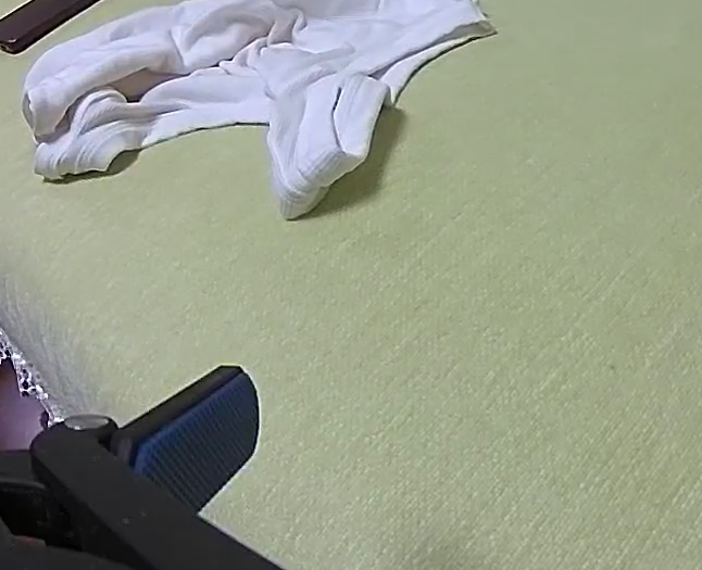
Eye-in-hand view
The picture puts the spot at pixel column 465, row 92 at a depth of 0.45 meters.
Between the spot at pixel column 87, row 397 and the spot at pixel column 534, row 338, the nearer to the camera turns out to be the spot at pixel column 534, row 338.
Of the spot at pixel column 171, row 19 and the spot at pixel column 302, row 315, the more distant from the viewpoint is the spot at pixel column 171, row 19.
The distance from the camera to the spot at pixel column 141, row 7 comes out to 0.67 meters.
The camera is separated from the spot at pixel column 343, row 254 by 0.36 meters.
